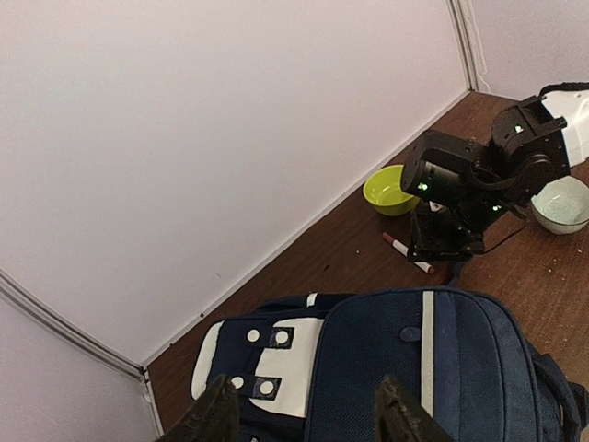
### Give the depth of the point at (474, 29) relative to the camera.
Around 65.1 cm.

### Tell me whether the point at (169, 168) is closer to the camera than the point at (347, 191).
yes

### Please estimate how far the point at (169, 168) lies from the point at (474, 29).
Just about 86.1 cm.

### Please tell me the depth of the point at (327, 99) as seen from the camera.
Approximately 58.1 cm.

